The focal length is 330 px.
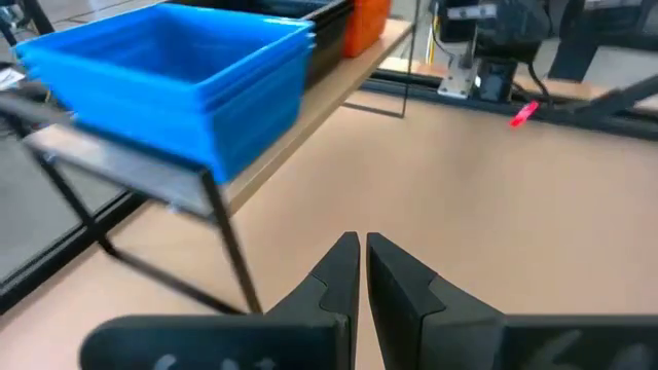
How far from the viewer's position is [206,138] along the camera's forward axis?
0.561 ft

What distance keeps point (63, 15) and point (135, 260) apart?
4.17 metres

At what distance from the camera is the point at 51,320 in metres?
0.30

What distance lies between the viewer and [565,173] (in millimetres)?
422

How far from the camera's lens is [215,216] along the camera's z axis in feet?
0.60

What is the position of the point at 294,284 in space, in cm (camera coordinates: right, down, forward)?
(-3.6, 9.3, 32.2)

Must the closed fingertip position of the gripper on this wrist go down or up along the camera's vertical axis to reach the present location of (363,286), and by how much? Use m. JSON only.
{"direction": "down", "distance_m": 0.074}

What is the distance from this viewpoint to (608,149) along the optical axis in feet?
1.49

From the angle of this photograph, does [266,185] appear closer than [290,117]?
No

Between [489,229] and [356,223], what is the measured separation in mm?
145

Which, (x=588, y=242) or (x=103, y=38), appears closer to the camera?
(x=103, y=38)

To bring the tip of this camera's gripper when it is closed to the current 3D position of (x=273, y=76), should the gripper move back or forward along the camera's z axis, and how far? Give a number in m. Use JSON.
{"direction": "forward", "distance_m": 0.091}

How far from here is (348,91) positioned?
0.31 metres

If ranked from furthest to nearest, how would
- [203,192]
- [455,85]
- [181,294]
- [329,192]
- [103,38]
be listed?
[455,85] > [329,192] > [181,294] > [103,38] > [203,192]

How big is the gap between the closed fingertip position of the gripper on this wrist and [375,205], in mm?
289

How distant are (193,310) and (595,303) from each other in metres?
0.36

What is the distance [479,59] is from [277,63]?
0.43m

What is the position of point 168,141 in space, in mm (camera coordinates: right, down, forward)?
(-92, -26, 185)

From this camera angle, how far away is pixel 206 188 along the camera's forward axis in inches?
6.80

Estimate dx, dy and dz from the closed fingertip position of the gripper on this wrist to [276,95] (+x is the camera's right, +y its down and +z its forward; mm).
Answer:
(-45, -78, 101)

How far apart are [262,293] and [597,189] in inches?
16.03

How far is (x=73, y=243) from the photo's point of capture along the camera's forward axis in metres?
0.36

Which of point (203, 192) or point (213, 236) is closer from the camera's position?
point (203, 192)

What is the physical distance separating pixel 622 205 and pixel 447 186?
19.4 cm

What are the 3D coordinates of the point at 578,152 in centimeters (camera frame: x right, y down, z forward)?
(33.8, -4.9, 45.2)

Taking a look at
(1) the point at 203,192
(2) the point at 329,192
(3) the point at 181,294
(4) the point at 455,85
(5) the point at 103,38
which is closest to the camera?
(1) the point at 203,192

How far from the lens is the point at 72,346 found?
285 millimetres
